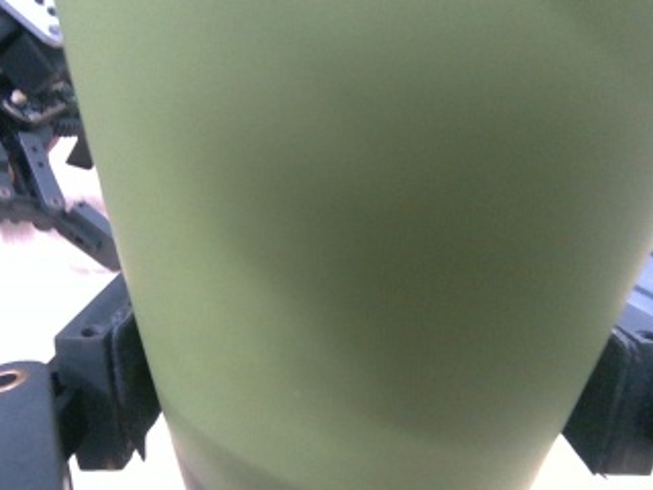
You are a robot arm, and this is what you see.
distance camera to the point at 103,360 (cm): 6
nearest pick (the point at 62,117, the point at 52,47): point at 52,47
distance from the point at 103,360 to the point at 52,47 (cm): 21
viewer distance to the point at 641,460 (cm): 7
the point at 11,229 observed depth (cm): 27
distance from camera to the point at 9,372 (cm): 6
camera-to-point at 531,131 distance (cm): 4
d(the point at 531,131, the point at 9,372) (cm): 7
